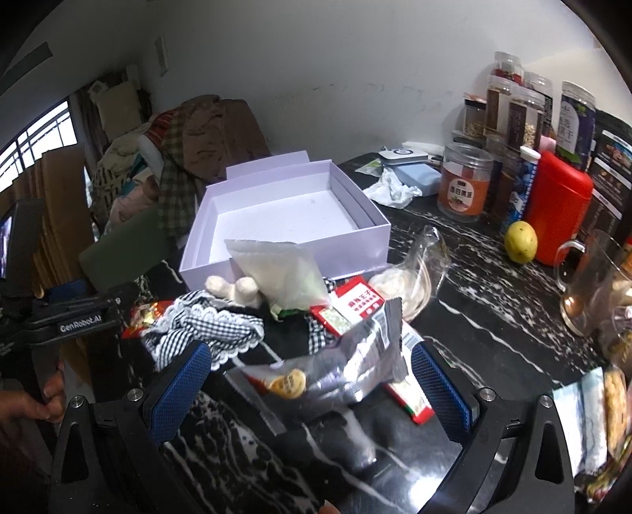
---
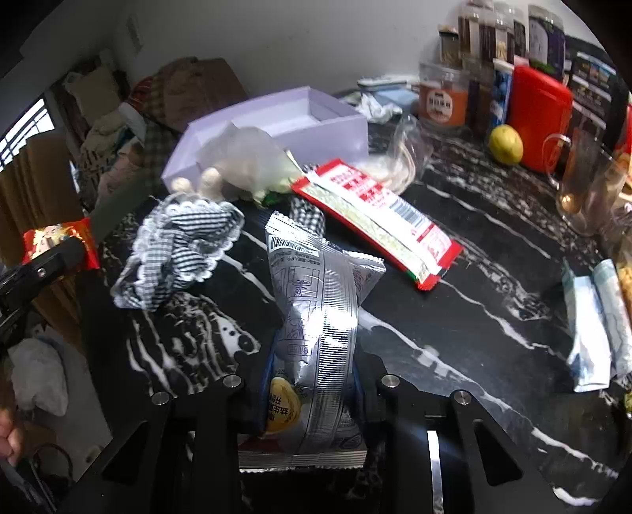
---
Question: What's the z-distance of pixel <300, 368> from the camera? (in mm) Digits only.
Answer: 89

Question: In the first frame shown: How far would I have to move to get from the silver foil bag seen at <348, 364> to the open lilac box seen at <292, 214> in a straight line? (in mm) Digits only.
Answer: 283

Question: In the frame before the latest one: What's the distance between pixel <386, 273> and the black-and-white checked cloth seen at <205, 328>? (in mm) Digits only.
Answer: 180

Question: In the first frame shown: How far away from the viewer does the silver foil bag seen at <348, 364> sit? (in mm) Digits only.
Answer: 132

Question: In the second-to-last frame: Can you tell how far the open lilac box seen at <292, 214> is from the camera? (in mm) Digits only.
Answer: 371

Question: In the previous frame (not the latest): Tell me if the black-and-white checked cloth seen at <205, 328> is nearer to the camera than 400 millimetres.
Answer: yes

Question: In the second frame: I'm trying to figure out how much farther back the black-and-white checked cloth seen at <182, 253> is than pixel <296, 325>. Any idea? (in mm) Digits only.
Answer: 62

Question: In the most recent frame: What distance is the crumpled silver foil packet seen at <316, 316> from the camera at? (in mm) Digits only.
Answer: 97

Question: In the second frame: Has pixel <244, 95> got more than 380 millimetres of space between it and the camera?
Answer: yes

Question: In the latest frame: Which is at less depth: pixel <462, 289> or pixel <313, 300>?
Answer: pixel <313, 300>

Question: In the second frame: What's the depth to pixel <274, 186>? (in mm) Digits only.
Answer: 192

